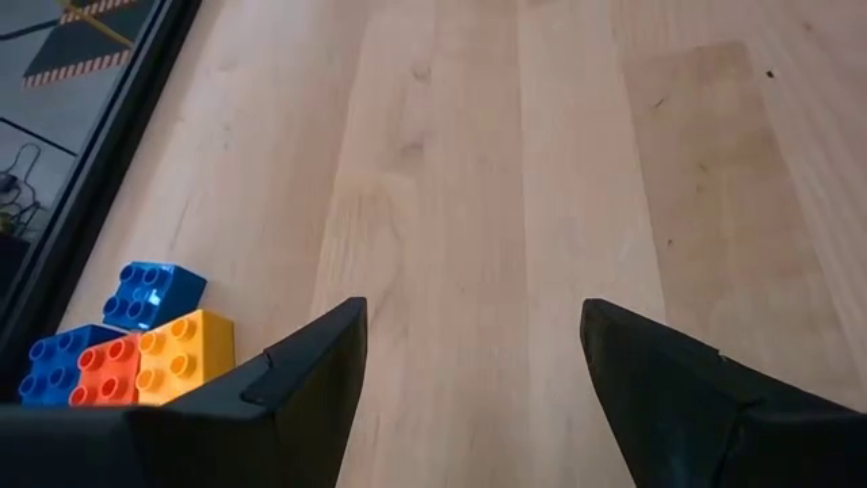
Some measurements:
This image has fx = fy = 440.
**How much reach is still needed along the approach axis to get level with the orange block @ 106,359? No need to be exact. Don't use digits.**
Sixty-three millimetres

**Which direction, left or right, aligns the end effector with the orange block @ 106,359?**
Left

